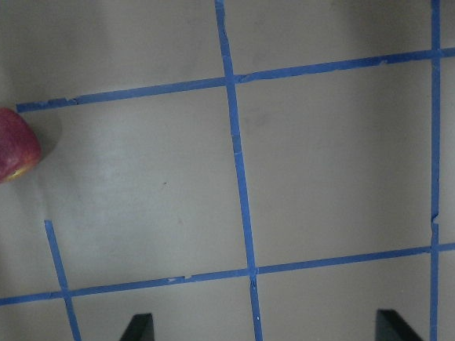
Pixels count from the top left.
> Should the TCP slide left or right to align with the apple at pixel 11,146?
left
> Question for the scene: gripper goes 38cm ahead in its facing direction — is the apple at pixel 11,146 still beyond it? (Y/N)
N
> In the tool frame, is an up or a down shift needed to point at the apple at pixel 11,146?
up
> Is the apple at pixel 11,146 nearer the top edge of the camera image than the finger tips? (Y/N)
Y
